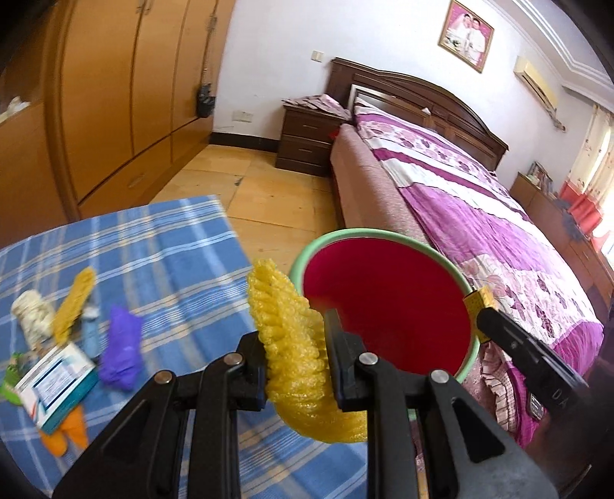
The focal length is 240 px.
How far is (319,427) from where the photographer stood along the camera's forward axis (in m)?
0.078

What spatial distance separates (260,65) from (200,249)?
1933 mm

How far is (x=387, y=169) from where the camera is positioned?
938 millimetres

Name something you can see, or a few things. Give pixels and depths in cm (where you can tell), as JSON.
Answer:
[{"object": "purple floral cover", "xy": [480, 207], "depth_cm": 88.8}, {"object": "purple wrapper", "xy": [121, 353], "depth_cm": 13.6}, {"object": "blue plaid table", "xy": [173, 246], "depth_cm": 25.8}, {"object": "medicine box", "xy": [58, 388]}, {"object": "yellow foam net", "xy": [296, 346]}, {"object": "white bottle", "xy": [33, 315]}]

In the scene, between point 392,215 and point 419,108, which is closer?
point 392,215

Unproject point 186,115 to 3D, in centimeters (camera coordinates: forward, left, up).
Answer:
(120.2, 76.4, 89.7)

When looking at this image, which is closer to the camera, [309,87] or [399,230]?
[399,230]

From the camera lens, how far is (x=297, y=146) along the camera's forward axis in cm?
163.3

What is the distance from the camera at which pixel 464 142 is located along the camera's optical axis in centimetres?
171.6

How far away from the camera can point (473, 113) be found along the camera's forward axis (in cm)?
154.8

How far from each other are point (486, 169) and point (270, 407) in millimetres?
2777

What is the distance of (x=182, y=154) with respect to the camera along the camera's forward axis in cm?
137.1

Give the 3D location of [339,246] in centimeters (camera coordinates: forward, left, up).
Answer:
(31.0, -4.6, 1.0)

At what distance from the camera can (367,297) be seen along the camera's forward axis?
383 millimetres

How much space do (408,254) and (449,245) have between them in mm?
312

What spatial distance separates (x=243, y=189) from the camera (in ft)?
4.722

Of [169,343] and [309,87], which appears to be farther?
[309,87]

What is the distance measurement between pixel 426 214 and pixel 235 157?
1605mm
